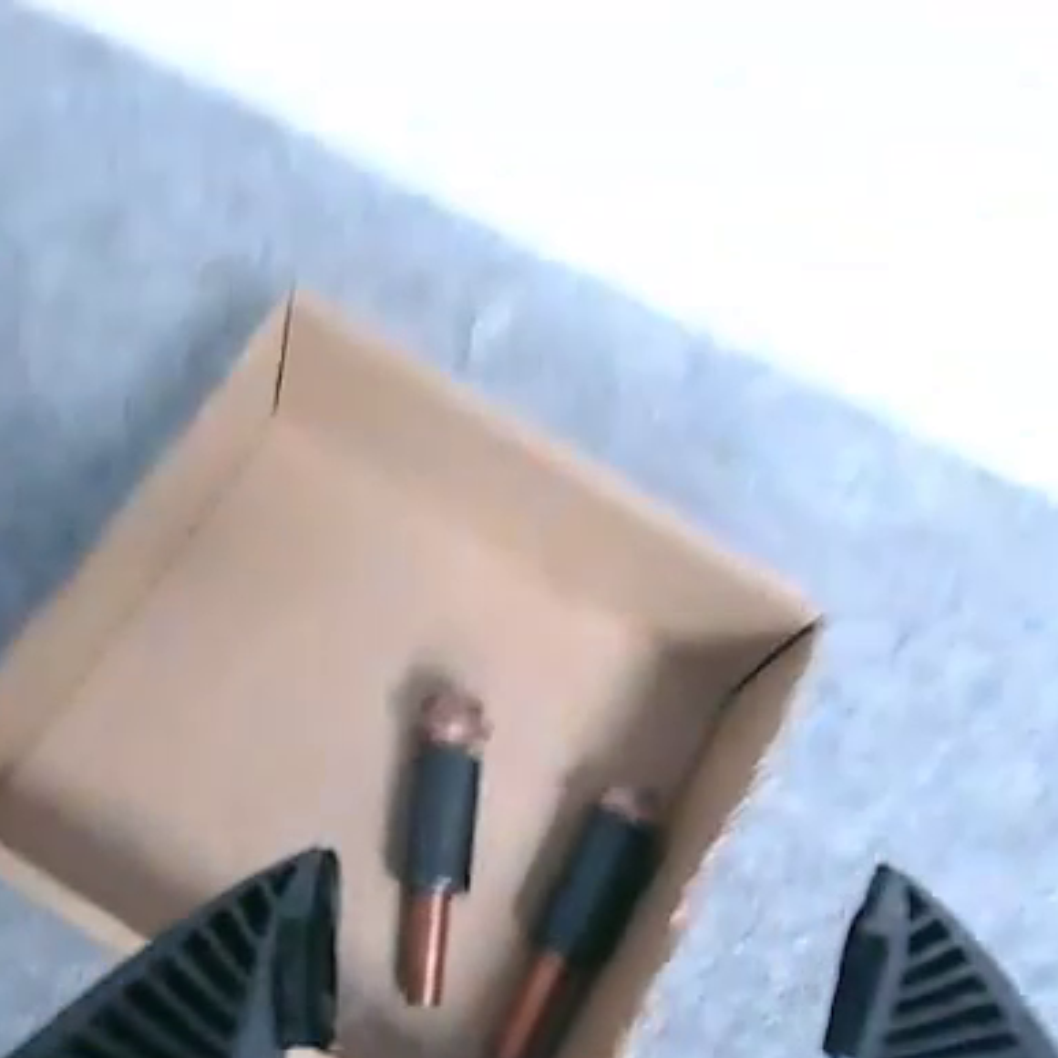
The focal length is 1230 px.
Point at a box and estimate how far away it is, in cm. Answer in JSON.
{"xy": [220, 643], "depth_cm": 31.8}
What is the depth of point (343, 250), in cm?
36.8
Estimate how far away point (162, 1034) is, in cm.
9.8
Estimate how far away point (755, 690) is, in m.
0.32
